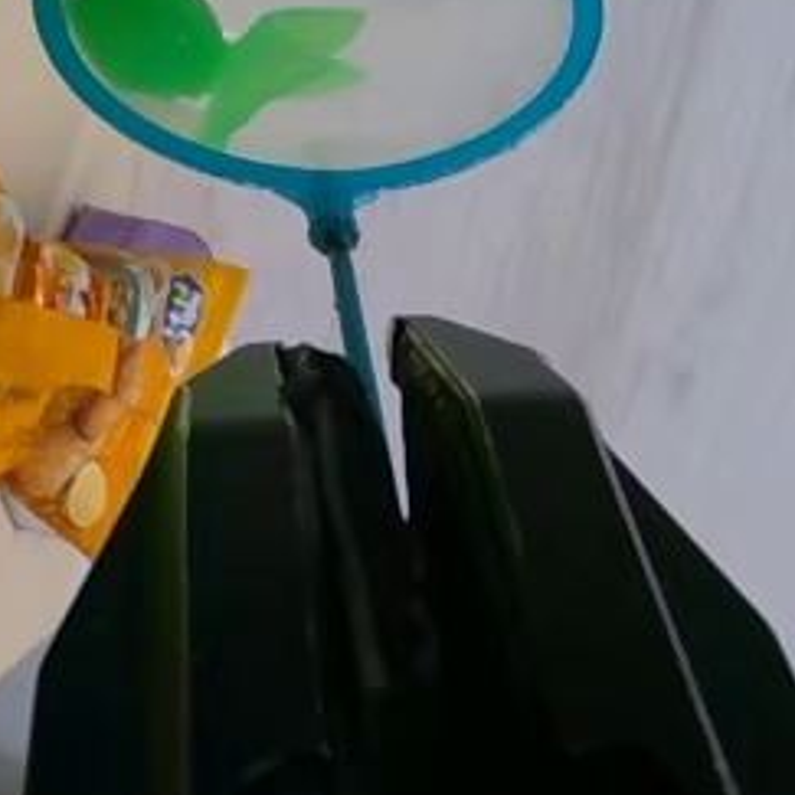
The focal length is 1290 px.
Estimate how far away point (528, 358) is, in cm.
8.1
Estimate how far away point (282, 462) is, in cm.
7.2
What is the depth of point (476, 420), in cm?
7.3
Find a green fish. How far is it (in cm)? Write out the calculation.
Pixel: (145, 31)
Opposite edges: (67, 15), (328, 90)
Apparent size = sqrt((328 - 67)**2 + (90 - 15)**2) = 272 px
Physical size ~ 3.7 cm
Distance = focal length * physical size / apparent size = 1290 * 3.7 / 272 = 17.5 cm
